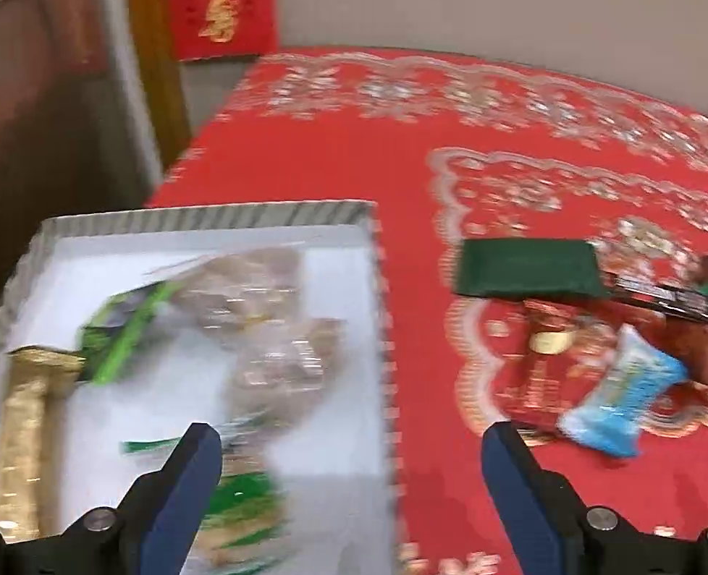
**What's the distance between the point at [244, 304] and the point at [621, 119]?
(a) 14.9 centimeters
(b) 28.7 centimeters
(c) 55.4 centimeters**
c

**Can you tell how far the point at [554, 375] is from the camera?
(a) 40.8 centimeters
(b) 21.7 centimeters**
b

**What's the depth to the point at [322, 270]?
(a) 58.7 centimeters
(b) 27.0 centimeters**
b

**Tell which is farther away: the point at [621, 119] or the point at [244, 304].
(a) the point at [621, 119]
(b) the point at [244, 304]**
a

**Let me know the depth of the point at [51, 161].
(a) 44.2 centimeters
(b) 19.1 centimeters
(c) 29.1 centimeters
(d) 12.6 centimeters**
a

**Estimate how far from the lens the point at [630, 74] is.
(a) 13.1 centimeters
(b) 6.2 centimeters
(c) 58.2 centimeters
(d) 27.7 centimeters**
c

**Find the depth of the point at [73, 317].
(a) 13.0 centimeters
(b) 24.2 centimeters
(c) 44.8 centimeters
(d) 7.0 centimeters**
b

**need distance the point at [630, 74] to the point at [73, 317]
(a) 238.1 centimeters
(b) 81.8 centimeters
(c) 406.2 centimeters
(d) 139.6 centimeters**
b

